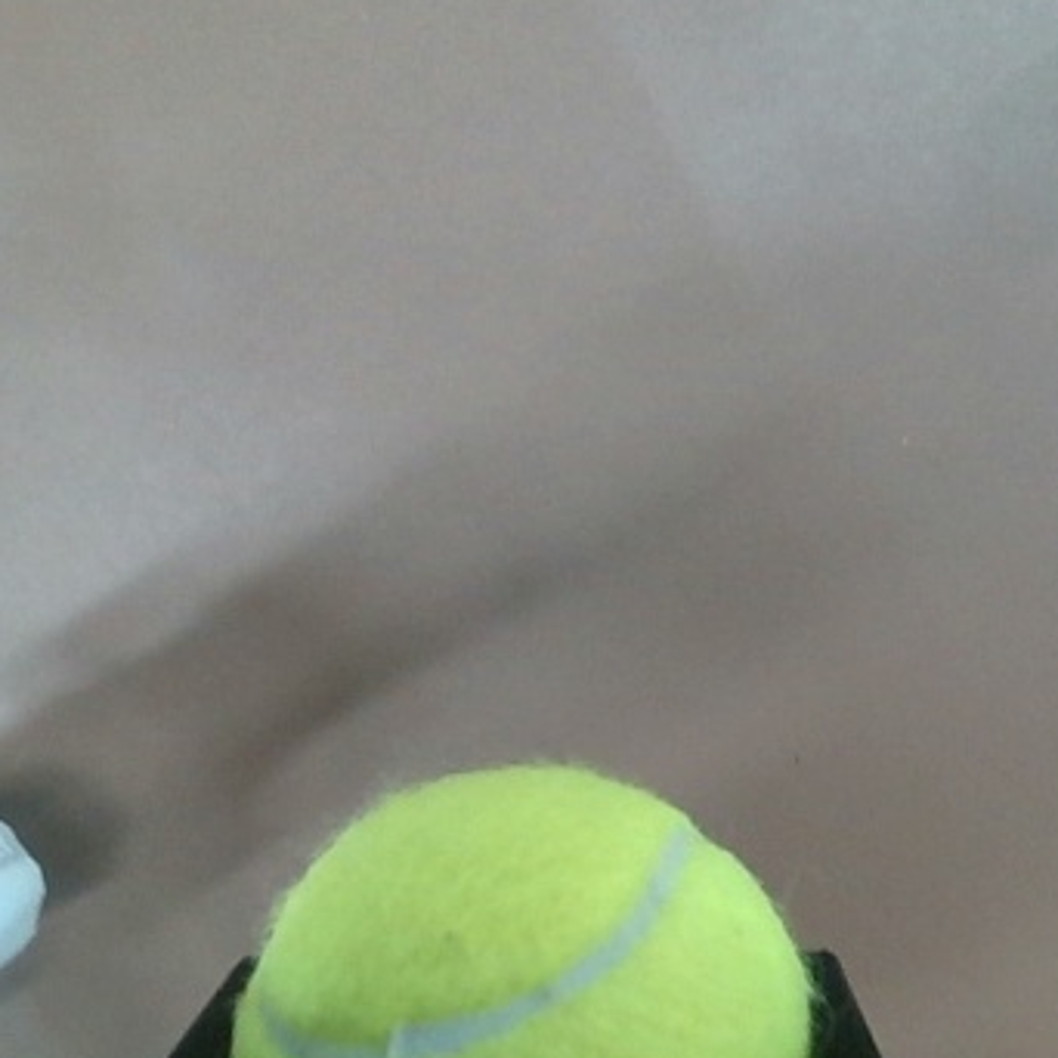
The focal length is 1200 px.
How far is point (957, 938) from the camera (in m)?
0.564
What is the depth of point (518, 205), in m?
0.491
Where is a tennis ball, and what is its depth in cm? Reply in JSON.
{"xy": [524, 1031], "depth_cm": 10.8}
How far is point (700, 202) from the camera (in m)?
0.480
